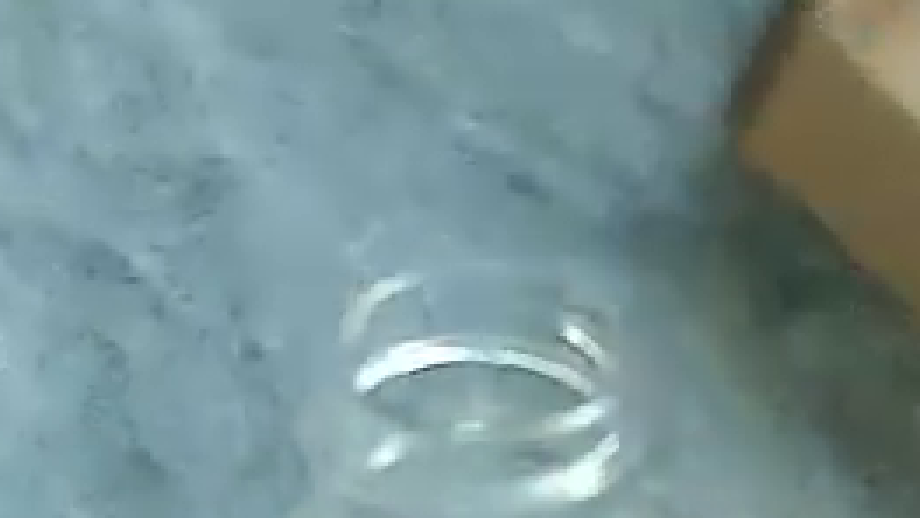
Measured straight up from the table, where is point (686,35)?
0.0 centimeters
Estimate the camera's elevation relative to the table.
20.3 centimeters
